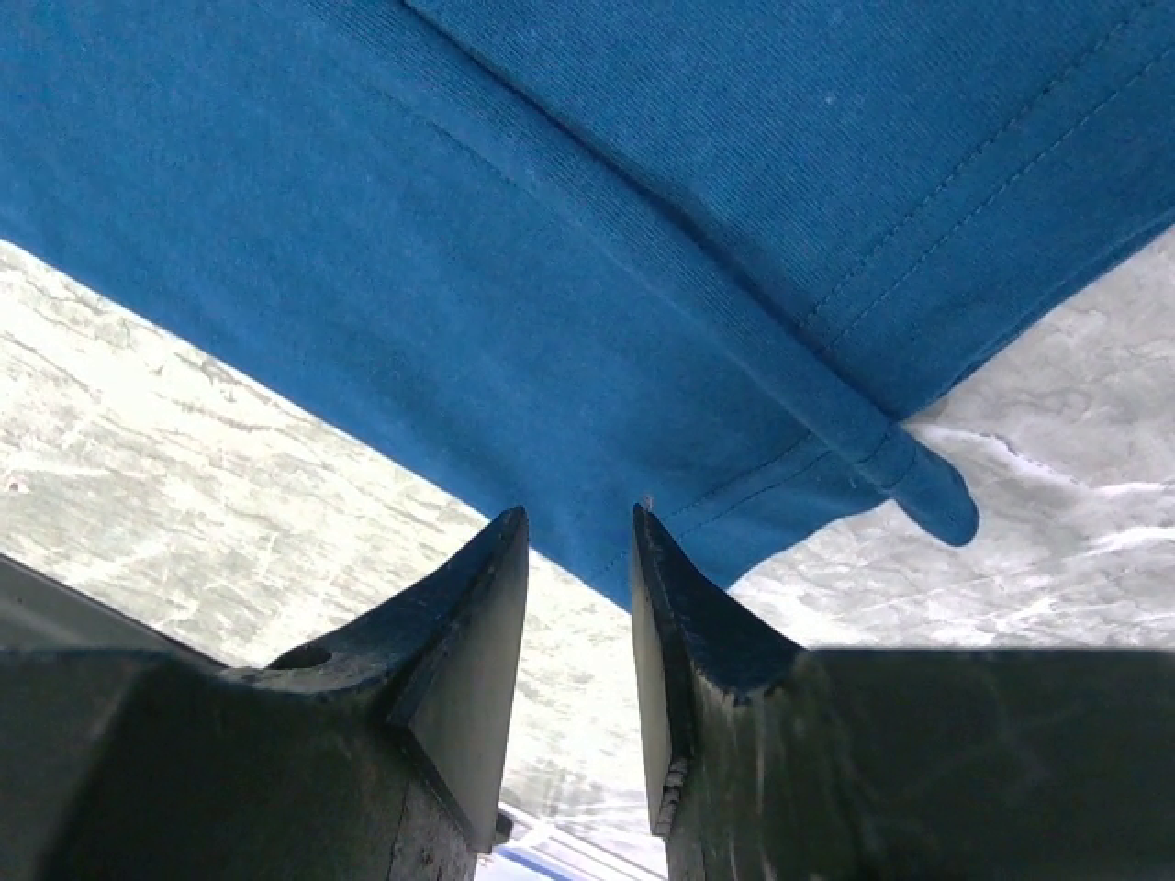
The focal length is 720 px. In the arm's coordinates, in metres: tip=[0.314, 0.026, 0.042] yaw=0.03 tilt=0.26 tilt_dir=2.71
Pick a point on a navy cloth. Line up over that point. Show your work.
Navy cloth: at (590, 256)
Spot straight below the gripper: (608, 435)
Error right in the picture ≈ -0.004 m
Error up in the picture ≈ 0.047 m
Picture right, in the arm's axes = (cos(yaw), sin(yaw)) = (cos(0.03), sin(0.03)) = (1.000, 0.030)
Picture up, in the arm's axes = (-sin(yaw), cos(yaw)) = (-0.030, 1.000)
Move = error right × picture right + error up × picture up = -0.004 × (1.000, 0.030) + 0.047 × (-0.030, 1.000) = (-0.005, 0.047) m
New position = tip + move = (0.314, 0.026) + (-0.005, 0.047) = (0.309, 0.073) m
Distance to move = √((-0.005)² + 0.047²) = 0.047 m
Lined up before moving (within 0.02 m)? 0.047 ≥ 0.02, so no
